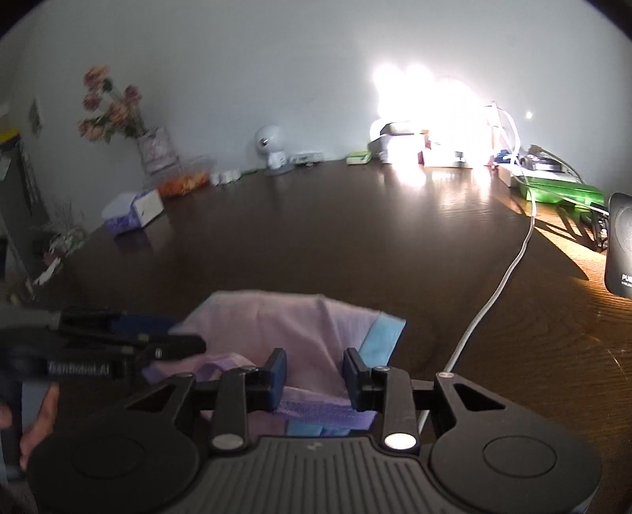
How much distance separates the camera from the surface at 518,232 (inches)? 10.9
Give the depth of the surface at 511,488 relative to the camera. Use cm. 3.5
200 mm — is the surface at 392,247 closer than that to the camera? Nope
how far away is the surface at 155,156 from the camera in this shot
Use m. 0.828
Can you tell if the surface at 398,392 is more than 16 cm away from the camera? Nope
